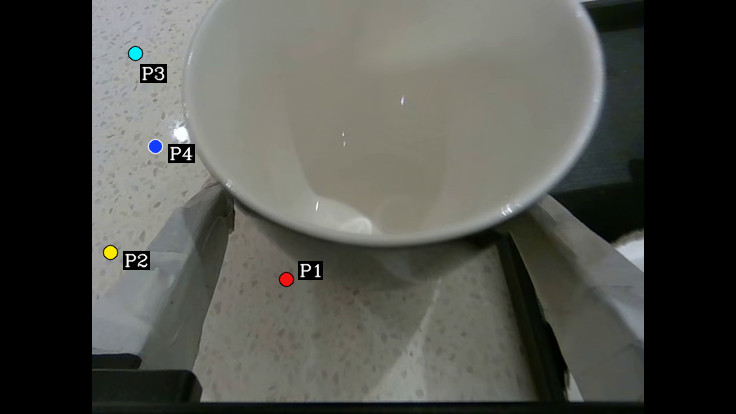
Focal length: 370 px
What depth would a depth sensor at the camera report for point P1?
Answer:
I'd estimate 16.2 cm.
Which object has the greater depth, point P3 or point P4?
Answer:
point P3
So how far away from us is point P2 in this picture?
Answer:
Estimated at 16.9 cm.
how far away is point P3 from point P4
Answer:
roughly 7.9 cm
